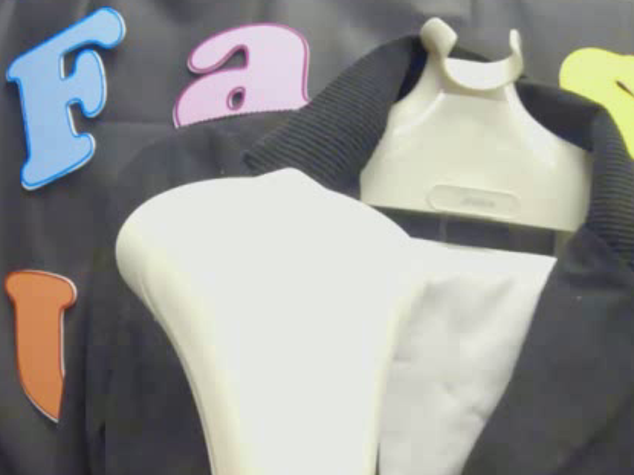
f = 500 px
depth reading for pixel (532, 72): 673 millimetres.
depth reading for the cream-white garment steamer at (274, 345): 116 millimetres.
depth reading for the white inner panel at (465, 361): 213 millimetres.
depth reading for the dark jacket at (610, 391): 192 millimetres.
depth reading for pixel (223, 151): 274 millimetres.
